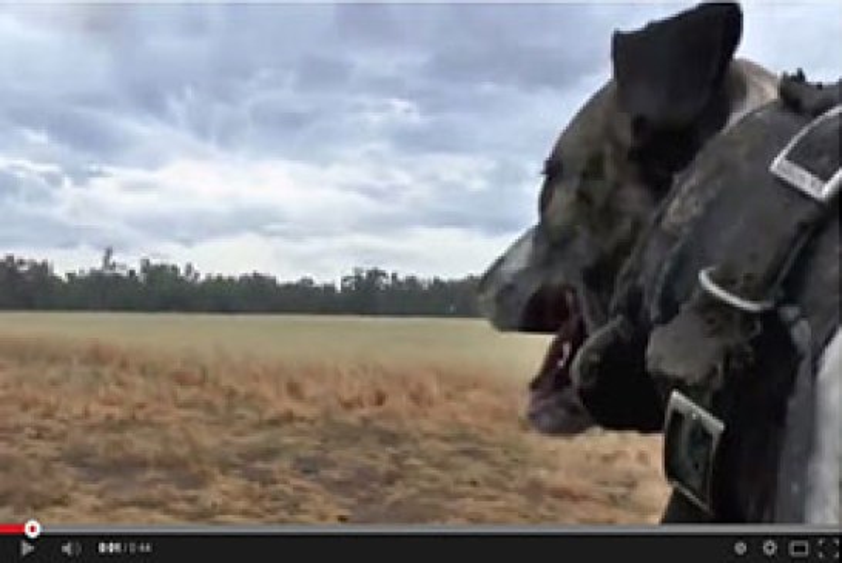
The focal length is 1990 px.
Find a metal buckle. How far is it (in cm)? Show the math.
Position in the image: (691, 449)
Edges: (682, 394), (700, 508)
Span in the image = √((700 - 682)² + (508 - 394)²) = 115 px
Real span ≈ 6.8 cm
Distance from the camera = focal length · real span / span in the image = 1990 · 6.8 / 115 = 117.7 cm
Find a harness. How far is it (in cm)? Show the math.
Position in the image: (748, 304)
Edges: (699, 508), (801, 76)
Span in the image = √((801 - 699)² + (508 - 76)²) = 444 px
Real span ≈ 25.0 cm
Distance from the camera = focal length · real span / span in the image = 1990 · 25.0 / 444 = 112.0 cm
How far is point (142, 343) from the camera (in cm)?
141.3
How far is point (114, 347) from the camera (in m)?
1.403
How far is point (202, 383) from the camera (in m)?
1.490
